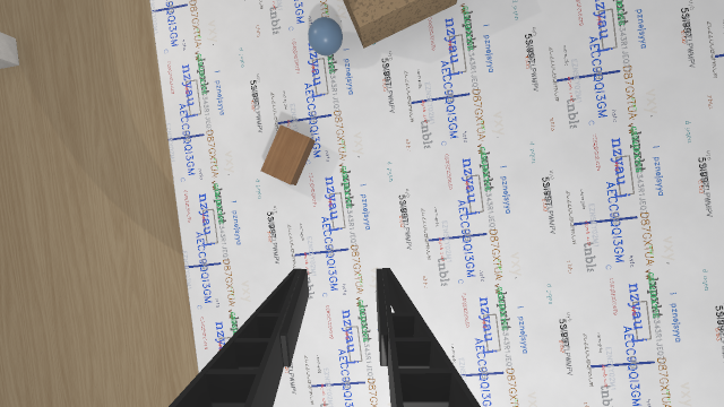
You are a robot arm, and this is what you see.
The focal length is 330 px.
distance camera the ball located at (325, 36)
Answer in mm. 386 millimeters.
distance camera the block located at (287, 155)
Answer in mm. 408 millimeters.
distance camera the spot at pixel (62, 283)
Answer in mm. 1372 millimeters.
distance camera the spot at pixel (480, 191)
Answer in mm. 412 millimeters.
